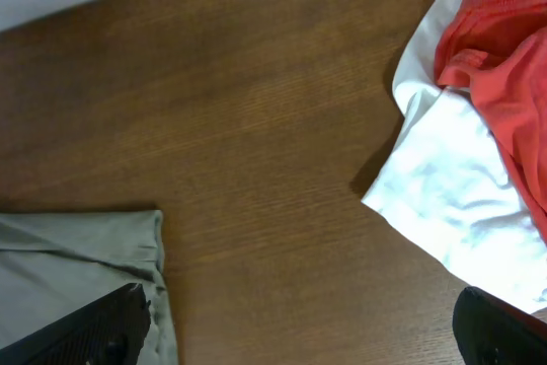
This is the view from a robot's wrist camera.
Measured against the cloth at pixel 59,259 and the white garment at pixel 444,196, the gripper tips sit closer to the white garment.
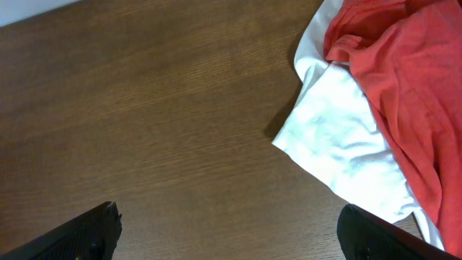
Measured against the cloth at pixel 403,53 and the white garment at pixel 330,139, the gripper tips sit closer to the white garment.
